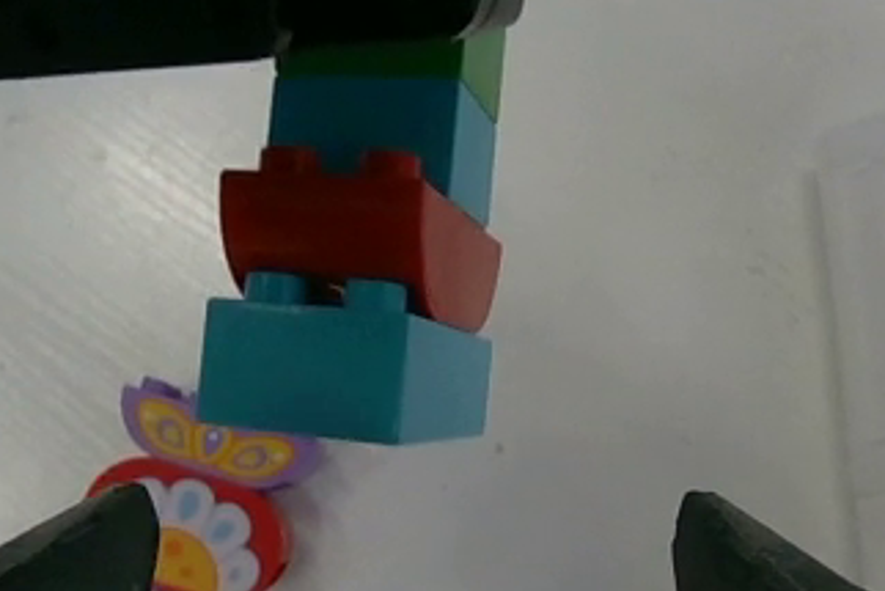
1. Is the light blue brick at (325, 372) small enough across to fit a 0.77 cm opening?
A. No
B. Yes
A
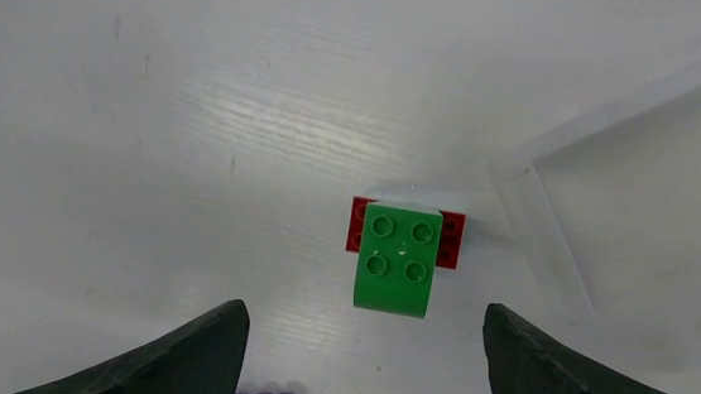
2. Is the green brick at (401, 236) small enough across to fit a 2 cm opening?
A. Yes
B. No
B
